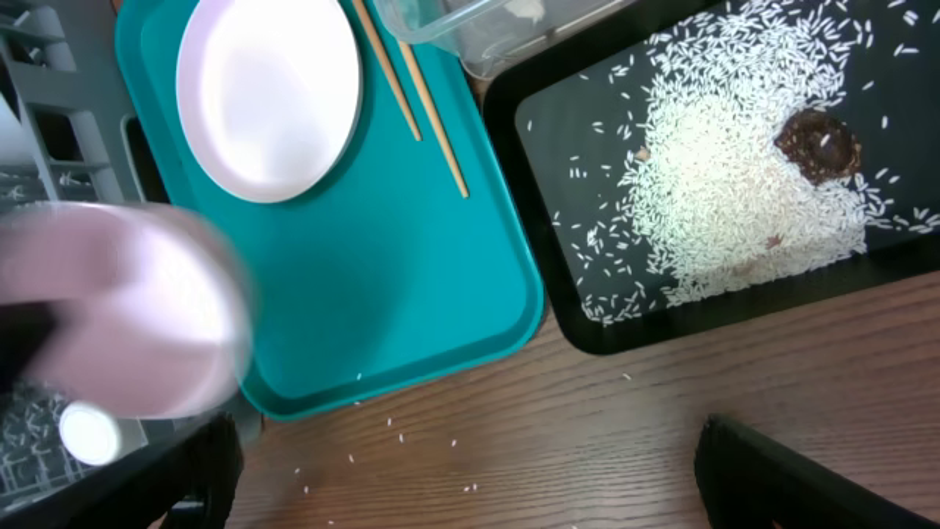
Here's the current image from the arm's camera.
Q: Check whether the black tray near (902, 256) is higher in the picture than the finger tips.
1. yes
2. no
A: 1.
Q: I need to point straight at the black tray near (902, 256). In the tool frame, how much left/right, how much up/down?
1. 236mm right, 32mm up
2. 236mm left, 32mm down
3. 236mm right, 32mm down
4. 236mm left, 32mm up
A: 3.
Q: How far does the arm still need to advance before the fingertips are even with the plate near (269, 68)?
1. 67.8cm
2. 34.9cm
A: 2.
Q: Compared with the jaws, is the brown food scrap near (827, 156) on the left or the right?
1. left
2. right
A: 2.
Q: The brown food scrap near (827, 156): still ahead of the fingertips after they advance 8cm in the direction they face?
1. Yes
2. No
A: 1.
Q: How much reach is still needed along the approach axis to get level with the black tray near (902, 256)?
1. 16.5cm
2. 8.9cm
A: 1.
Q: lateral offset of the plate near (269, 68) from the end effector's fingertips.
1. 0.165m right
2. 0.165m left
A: 2.
